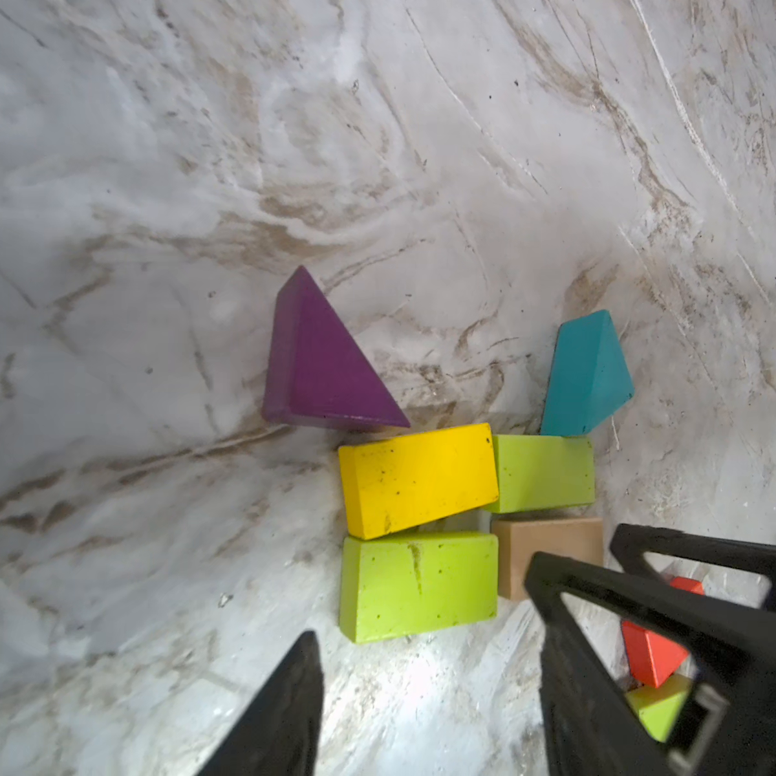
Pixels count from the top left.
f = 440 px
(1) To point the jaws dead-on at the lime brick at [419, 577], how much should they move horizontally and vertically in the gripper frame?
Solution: Left 0.2 in; down 1.3 in
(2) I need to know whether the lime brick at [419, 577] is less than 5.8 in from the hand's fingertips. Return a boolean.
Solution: True
